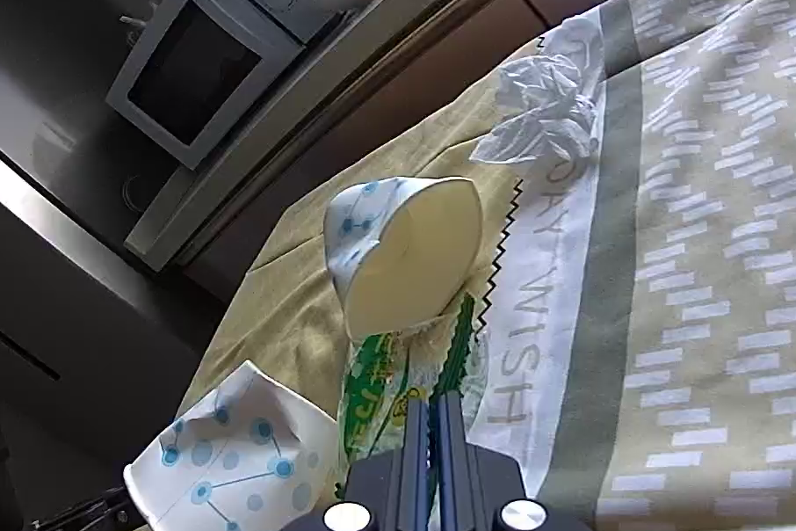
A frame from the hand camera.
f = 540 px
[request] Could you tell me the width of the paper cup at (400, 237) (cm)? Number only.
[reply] 7.8
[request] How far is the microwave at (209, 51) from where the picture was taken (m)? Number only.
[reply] 0.788
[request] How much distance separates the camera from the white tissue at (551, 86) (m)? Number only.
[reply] 0.248
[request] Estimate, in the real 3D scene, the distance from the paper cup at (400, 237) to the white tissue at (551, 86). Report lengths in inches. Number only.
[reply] 4.2
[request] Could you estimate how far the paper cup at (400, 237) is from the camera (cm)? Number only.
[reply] 23.2
